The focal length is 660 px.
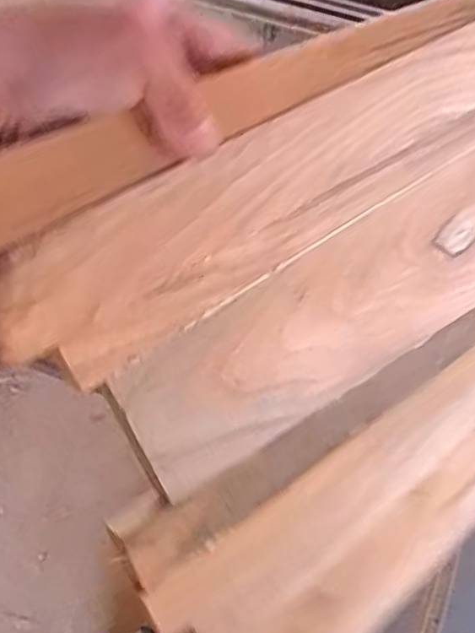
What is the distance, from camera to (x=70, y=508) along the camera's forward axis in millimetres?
1472

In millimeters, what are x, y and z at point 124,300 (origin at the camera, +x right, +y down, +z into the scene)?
(-55, -7, 327)

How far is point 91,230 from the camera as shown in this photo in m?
0.312

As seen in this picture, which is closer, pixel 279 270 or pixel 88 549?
pixel 279 270

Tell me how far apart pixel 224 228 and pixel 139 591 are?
205mm

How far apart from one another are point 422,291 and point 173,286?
0.198 metres

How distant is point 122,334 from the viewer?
33.0 centimetres

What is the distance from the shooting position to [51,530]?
145.0cm

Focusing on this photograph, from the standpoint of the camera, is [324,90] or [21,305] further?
[324,90]

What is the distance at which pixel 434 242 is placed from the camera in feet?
1.492

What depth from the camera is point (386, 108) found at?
0.409 meters

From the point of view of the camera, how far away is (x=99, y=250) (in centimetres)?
31.6

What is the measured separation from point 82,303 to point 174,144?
0.287ft

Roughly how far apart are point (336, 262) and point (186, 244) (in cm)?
10.7

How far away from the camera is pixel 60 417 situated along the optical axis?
61.88 inches

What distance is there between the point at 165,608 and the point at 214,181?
240 millimetres

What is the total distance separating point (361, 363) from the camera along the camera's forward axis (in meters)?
0.431

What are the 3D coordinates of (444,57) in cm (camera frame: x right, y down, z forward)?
(13.4, -16.5, 43.2)

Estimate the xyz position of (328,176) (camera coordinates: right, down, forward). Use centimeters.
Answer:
(5.4, -8.0, 38.9)

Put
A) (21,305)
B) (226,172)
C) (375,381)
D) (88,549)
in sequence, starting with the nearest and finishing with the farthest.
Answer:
(21,305)
(226,172)
(375,381)
(88,549)

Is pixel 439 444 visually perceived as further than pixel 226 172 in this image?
Yes

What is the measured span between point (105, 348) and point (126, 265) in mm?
42

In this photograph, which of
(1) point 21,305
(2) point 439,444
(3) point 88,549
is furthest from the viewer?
(3) point 88,549
